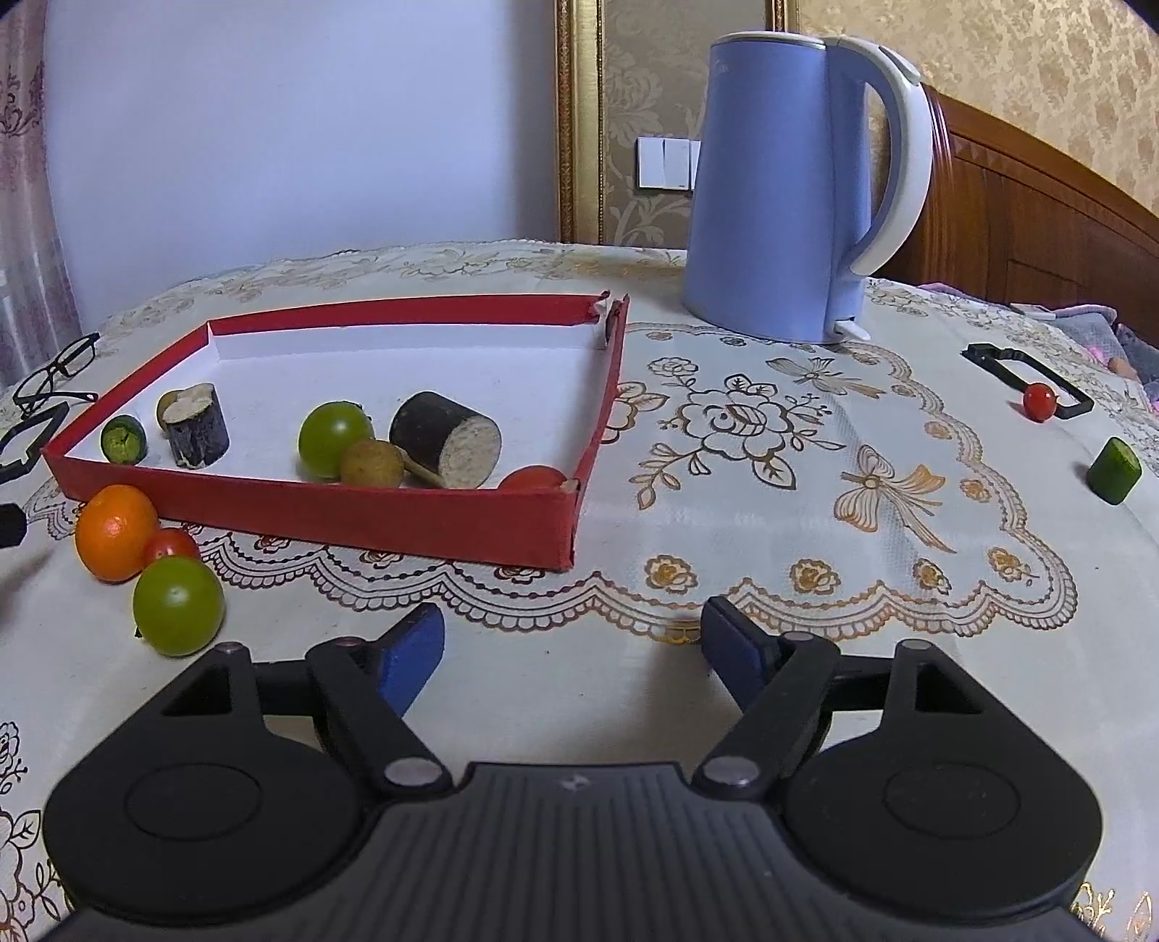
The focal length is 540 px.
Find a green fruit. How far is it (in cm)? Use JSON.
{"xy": [179, 600], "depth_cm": 13.6}
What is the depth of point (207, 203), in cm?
79.6
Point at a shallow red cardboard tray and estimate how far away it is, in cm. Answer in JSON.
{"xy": [508, 527], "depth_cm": 17.2}
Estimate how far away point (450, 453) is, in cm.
19.8
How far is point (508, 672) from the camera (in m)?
0.150
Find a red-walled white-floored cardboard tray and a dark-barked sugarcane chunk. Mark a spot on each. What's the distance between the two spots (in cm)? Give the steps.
Red-walled white-floored cardboard tray: at (529, 361), depth: about 31.2 cm
Dark-barked sugarcane chunk: at (444, 436), depth: about 19.7 cm
Offset across the image: about 5.8 cm
Depth offset = 31.2 - 19.7 = 11.5 cm
Total distance = sqrt(offset across the image^2 + depth offset^2) = sqrt(5.8^2 + 11.5^2) = 12.9 cm
